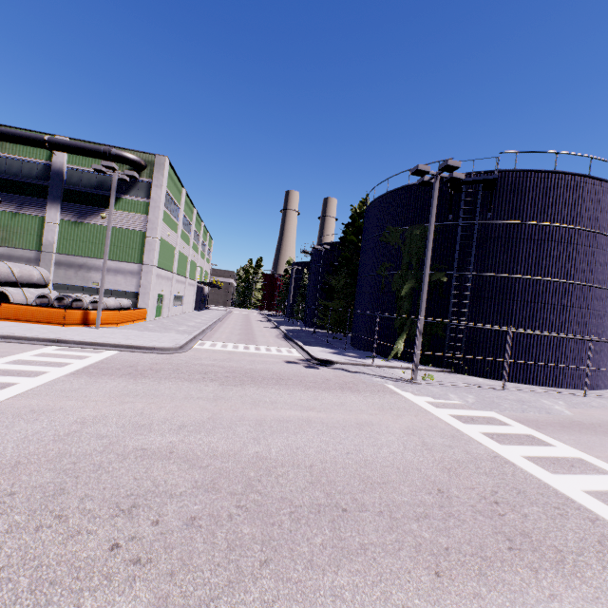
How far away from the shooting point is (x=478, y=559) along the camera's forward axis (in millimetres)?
4102

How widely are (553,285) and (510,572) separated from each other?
18.1m

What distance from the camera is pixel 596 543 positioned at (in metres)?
4.68

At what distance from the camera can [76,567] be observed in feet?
10.9

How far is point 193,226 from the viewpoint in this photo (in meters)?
43.3

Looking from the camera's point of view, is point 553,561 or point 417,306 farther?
point 417,306

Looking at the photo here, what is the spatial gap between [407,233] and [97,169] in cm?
1985

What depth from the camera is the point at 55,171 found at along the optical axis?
26.0 metres

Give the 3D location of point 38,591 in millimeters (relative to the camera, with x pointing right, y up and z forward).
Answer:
(-2648, -2865, 3031)

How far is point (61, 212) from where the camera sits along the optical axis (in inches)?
1034

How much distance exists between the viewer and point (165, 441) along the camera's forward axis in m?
6.34

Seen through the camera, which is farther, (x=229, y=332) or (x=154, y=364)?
(x=229, y=332)

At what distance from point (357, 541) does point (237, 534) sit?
163 centimetres

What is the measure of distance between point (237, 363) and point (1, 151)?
29.0m

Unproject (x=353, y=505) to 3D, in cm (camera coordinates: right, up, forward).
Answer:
(81, -327, 493)

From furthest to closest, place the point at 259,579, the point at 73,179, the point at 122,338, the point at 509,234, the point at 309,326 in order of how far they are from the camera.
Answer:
the point at 309,326
the point at 73,179
the point at 509,234
the point at 122,338
the point at 259,579

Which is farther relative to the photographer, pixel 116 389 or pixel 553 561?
pixel 116 389

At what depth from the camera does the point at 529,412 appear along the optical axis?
11742 mm

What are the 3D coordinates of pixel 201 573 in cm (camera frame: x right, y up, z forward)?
(-115, -304, 343)

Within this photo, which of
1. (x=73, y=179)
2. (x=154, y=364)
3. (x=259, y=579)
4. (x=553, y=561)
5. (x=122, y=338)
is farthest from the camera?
(x=73, y=179)

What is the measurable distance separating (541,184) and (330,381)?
652 inches

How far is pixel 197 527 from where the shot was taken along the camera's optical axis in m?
4.09

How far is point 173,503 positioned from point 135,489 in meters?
0.71
